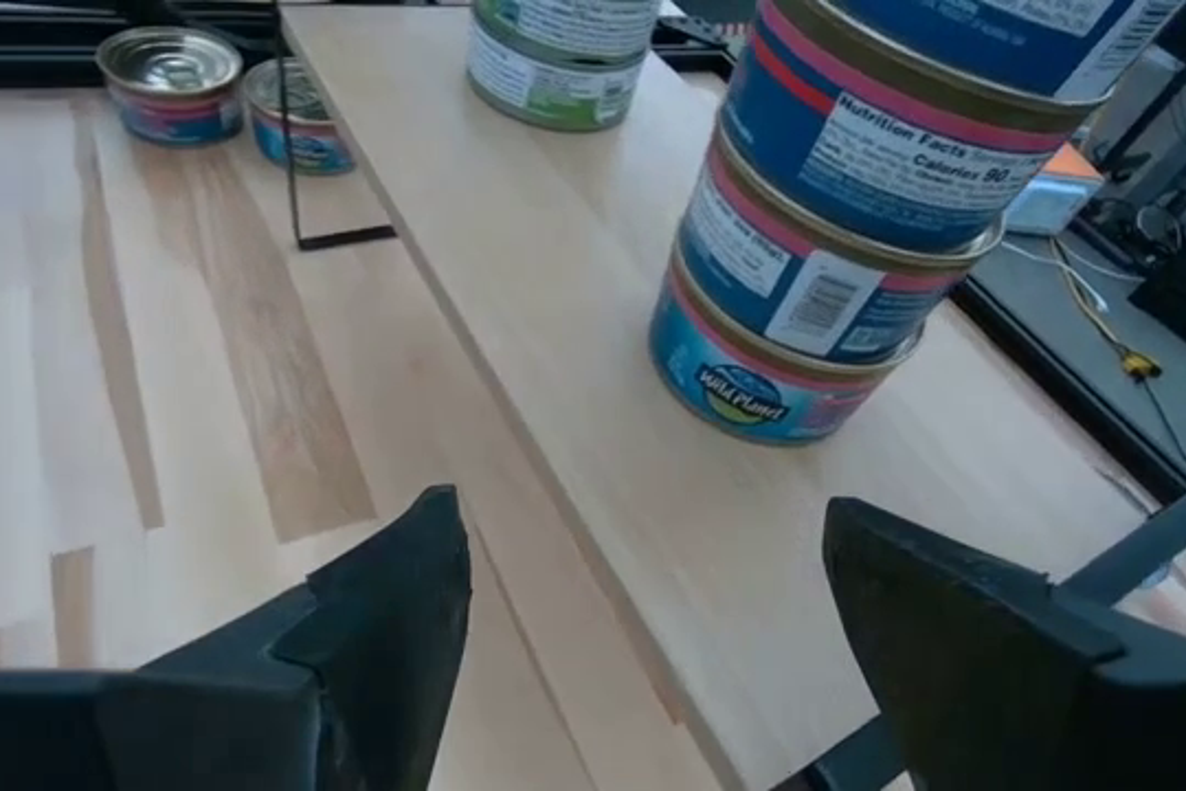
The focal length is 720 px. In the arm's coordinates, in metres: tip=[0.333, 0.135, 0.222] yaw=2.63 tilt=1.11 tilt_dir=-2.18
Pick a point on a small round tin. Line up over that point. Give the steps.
Small round tin: pixel (778, 396)
Spot straight below the gripper: below the image
Error right in the image ≈ 0.058 m
Error up in the image ≈ 0.087 m
Image right, in the arm's axes = (cos(yaw), sin(yaw)) = (cos(2.63), sin(2.63)) = (-0.872, 0.490)
Image up, in the arm's axes = (-sin(yaw), cos(yaw)) = (-0.490, -0.872)
Move = error right × image right + error up × image up = 0.058 × (-0.872, 0.490) + 0.087 × (-0.490, -0.872) = (-0.093, -0.047) m
New position = tip + move = (0.333, 0.135) + (-0.093, -0.047) = (0.240, 0.088) m
Distance to move = √((-0.093)² + (-0.047)²) = 0.104 m
Lined up to begin with (within 0.02 m)? 0.104 ≥ 0.02, so no
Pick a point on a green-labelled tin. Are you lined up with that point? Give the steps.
Green-labelled tin: pixel (572, 97)
Spot straight below the gripper: below the image
Error right in the image ≈ -0.008 m
Error up in the image ≈ 0.258 m
Image right, in the arm's axes = (cos(yaw), sin(yaw)) = (cos(2.63), sin(2.63)) = (-0.872, 0.490)
Image up, in the arm's axes = (-sin(yaw), cos(yaw)) = (-0.490, -0.872)
Move = error right × image right + error up × image up = -0.008 × (-0.872, 0.490) + 0.258 × (-0.490, -0.872) = (-0.119, -0.229) m
New position = tip + move = (0.333, 0.135) + (-0.119, -0.229) = (0.214, -0.094) m
Distance to move = √((-0.119)² + (-0.229)²) = 0.258 m
Lined up (within 0.02 m)? 0.258 ≥ 0.02, so no
